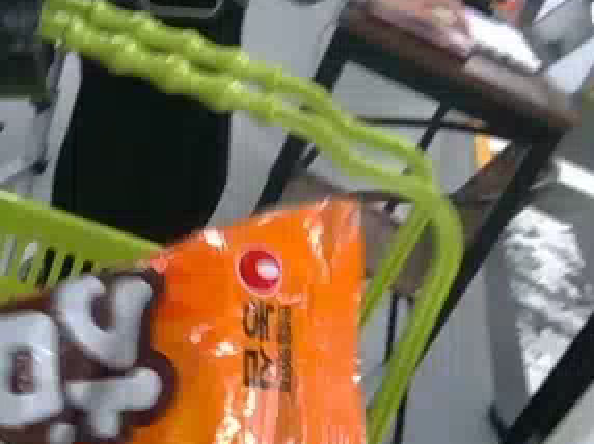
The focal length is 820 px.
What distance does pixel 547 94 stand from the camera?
3.858 feet

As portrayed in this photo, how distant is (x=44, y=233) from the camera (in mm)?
437

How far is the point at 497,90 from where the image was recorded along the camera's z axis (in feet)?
3.646

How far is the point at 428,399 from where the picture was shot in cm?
223.3

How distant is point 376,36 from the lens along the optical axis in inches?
43.46

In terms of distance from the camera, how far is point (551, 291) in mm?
3187

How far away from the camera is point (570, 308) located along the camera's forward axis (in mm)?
3111

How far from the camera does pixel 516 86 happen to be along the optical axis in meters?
1.136
